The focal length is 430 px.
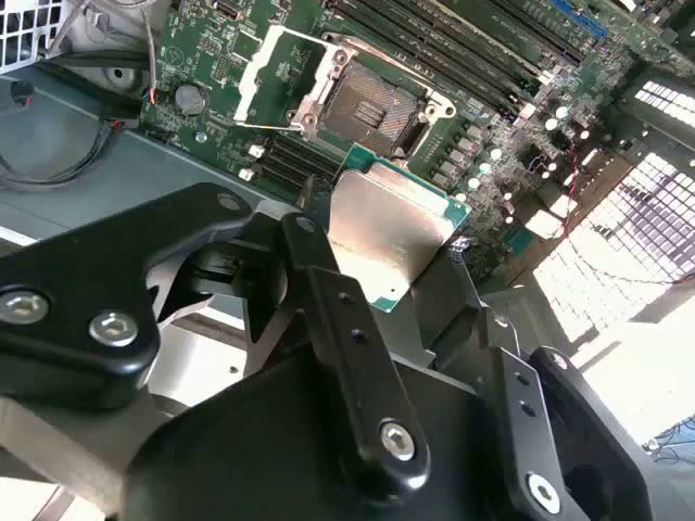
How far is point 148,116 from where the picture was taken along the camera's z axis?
30.5 centimetres

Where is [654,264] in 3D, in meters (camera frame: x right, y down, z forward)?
(0.176, 0.004, 0.243)

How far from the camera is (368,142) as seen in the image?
31.0 cm

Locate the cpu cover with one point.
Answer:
(274, 75)

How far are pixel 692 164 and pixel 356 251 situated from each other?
21.9 centimetres

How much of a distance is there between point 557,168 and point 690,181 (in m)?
0.09

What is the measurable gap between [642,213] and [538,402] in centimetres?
23.6

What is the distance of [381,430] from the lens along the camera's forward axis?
0.06m

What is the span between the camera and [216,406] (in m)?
0.06

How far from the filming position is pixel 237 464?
0.06m

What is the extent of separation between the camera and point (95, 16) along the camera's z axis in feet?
0.92

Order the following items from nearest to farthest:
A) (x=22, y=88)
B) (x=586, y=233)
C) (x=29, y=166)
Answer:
(x=29, y=166), (x=22, y=88), (x=586, y=233)

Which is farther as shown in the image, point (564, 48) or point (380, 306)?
point (564, 48)

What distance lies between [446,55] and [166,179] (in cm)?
20.1

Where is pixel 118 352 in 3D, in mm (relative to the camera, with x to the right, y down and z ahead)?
(-32, 13, 60)

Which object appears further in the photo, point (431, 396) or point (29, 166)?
point (29, 166)

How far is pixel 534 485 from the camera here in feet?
0.22

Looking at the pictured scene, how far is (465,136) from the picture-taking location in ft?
1.00
